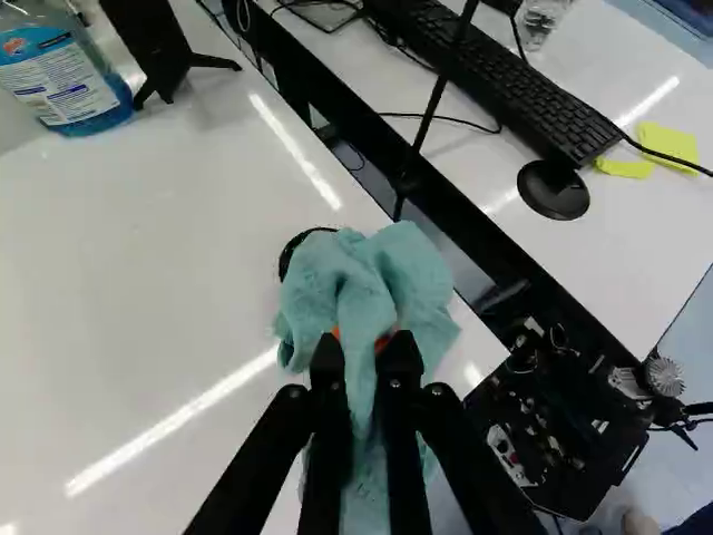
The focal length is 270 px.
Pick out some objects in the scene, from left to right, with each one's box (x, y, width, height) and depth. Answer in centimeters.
1. black stand: [100, 0, 142, 110]; 25.7 cm
2. black computer keyboard: [364, 0, 258, 168]; 32.4 cm
3. black computer mouse: [517, 160, 73, 61]; 32.1 cm
4. yellow sticky note: [595, 157, 59, 22]; 34.1 cm

